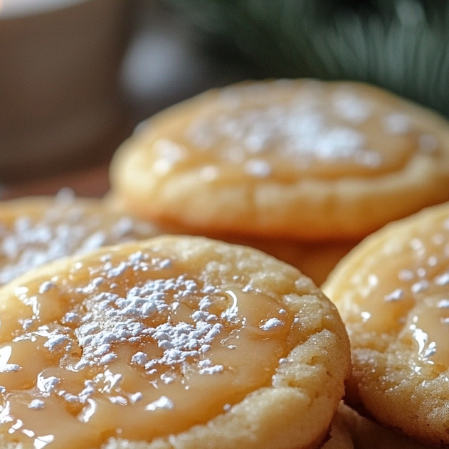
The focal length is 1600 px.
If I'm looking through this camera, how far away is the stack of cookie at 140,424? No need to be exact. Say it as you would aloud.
ten inches
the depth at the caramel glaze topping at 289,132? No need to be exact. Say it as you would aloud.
fourteen inches
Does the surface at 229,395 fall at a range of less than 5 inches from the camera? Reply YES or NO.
NO
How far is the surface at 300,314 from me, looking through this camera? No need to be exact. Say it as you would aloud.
eleven inches
